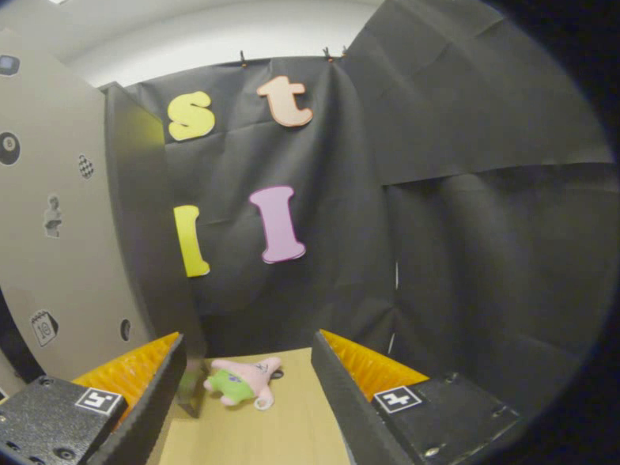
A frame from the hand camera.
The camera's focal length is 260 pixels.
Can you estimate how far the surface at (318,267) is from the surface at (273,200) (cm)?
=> 32.9 cm.
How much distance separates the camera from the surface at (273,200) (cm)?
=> 90.8 cm.
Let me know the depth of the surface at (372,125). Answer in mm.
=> 854 mm.
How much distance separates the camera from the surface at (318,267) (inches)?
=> 37.5 in.
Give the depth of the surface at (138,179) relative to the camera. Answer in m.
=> 0.430 m.
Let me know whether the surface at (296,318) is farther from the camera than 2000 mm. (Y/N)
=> N.
